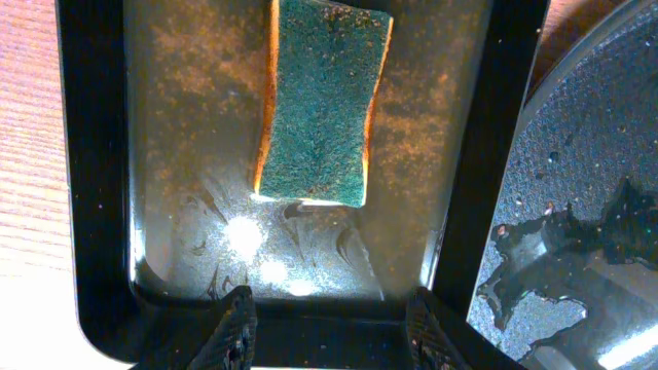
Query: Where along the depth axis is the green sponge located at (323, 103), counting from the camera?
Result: Maybe 14.8 cm.
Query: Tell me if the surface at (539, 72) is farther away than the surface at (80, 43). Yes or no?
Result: yes
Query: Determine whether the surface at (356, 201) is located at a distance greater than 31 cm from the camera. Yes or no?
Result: no
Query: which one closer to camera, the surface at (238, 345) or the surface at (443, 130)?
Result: Should be the surface at (238, 345).
